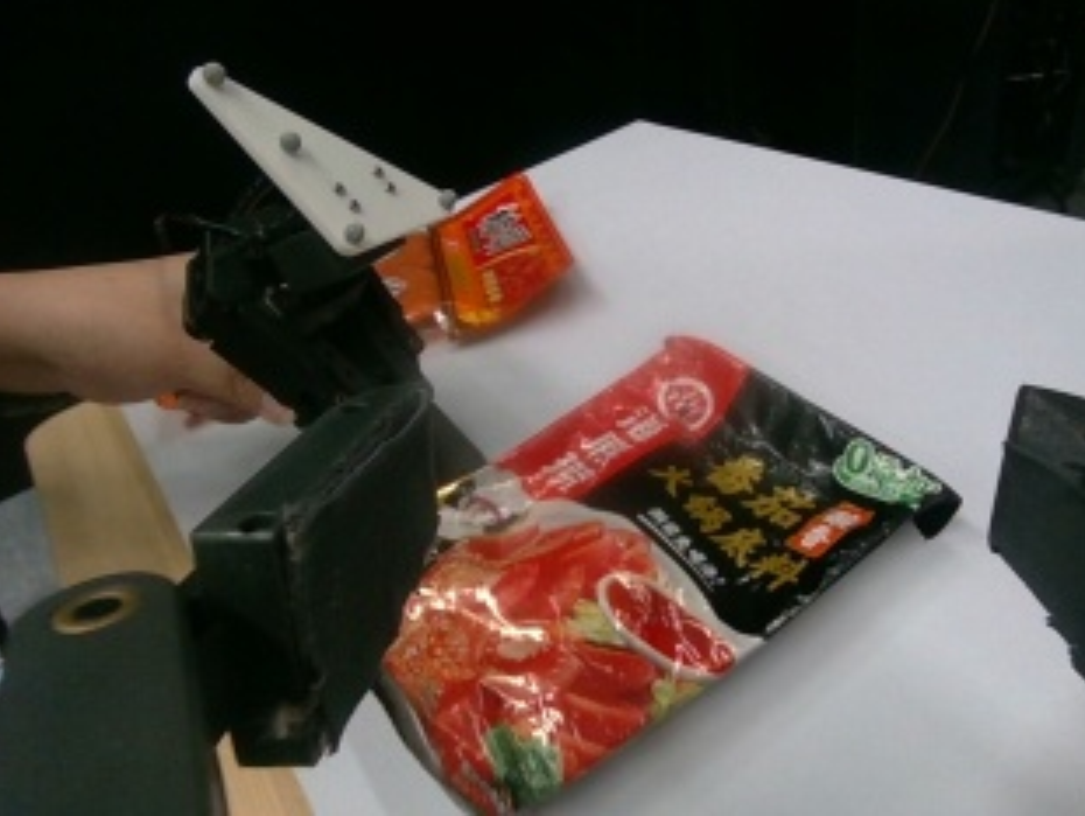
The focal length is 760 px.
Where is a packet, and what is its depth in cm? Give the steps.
Location: (670, 523)
Edges: (393, 716), (831, 414)
Apparent size = √((831 - 393)² + (716 - 414)²) = 532 px
Actual size ≈ 20.1 cm
Depth = focal length × actual size / apparent size = 760 × 20.1 / 532 = 28.7 cm
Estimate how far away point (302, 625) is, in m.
0.067
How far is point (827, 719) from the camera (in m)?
0.241
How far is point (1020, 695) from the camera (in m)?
0.237
